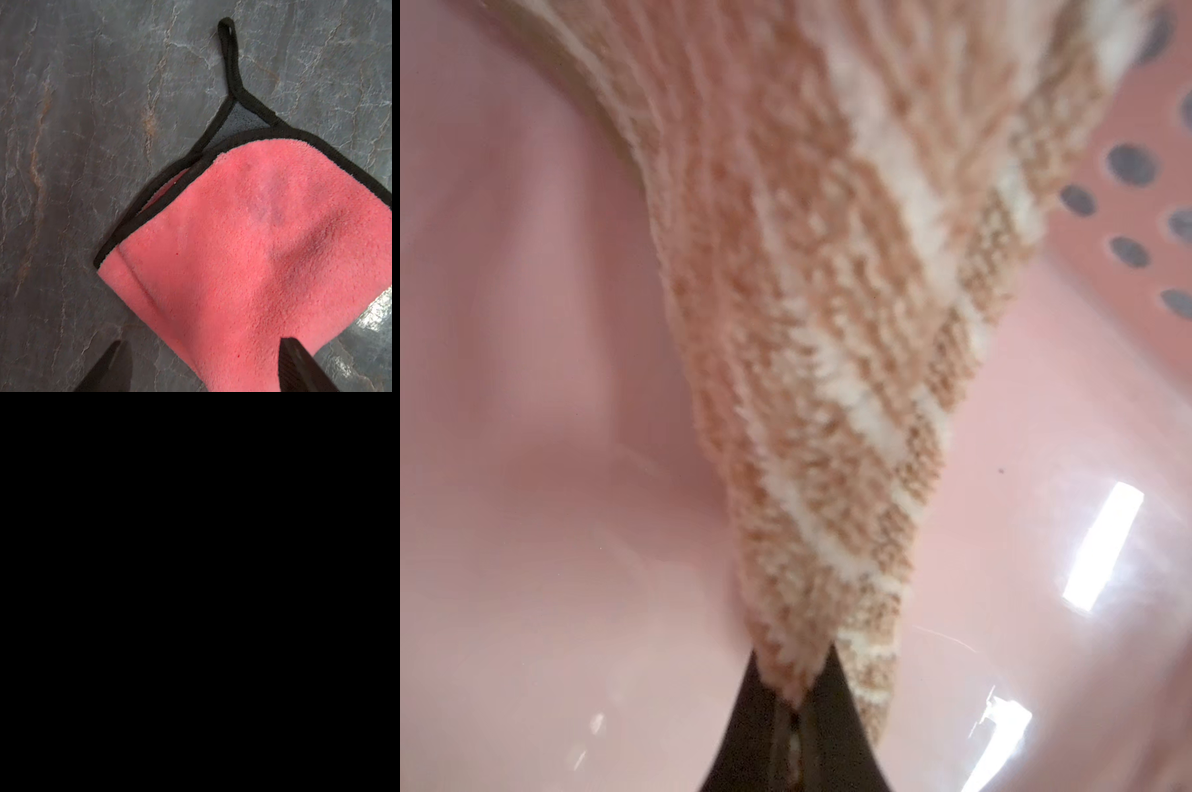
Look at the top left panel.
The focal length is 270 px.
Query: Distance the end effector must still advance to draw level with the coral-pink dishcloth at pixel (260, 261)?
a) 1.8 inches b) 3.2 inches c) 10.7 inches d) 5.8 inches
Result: b
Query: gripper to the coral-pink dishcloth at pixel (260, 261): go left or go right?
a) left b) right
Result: b
